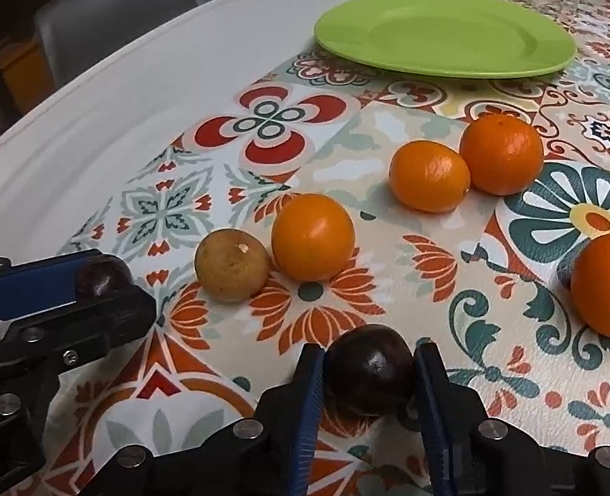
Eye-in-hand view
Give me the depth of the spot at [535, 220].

Depth: 15.6 cm.

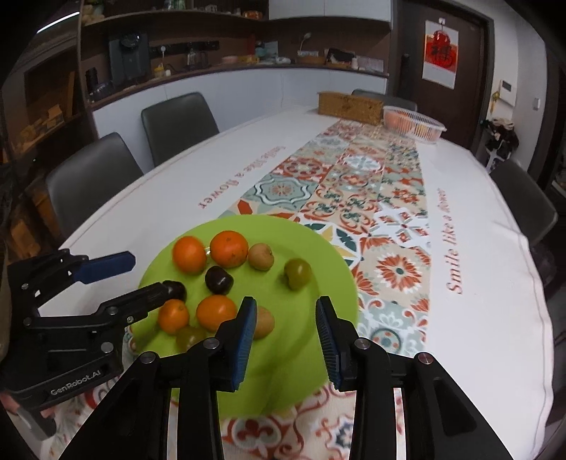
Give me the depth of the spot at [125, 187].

Depth: 62.3 cm.

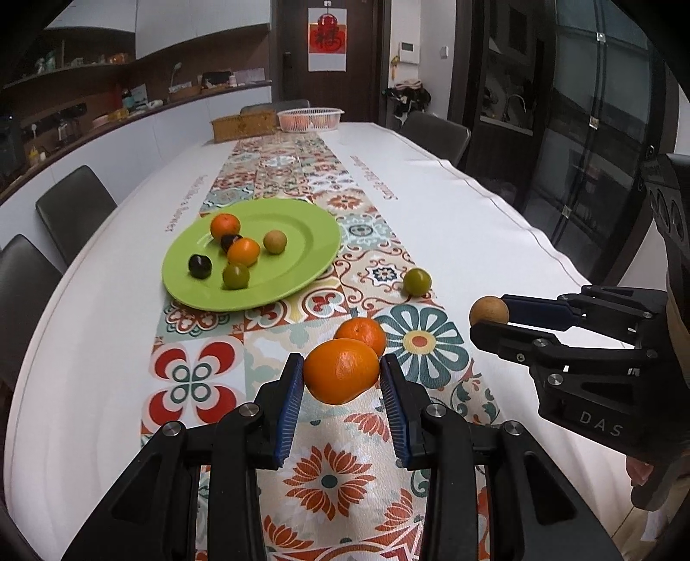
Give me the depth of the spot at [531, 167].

Depth: 104.6 cm.

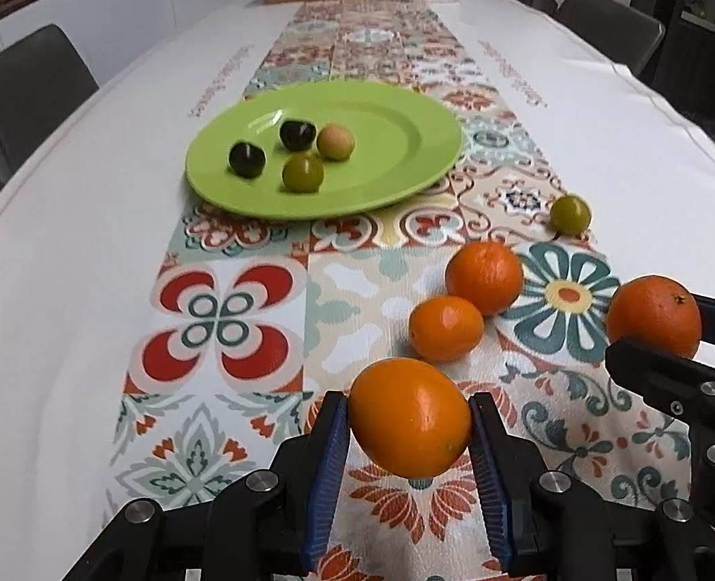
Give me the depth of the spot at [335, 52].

Depth: 52.1 cm.

